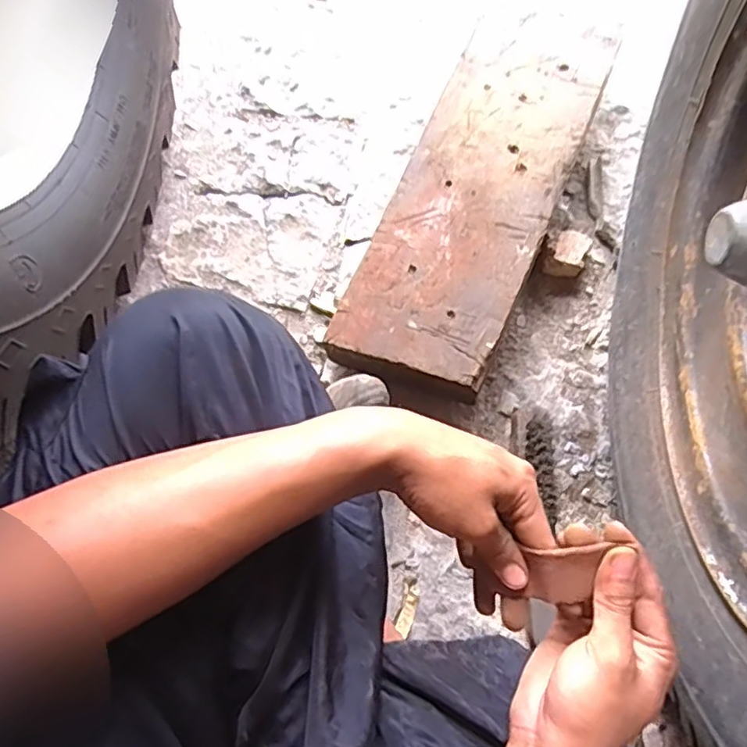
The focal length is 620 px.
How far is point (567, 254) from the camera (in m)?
0.673
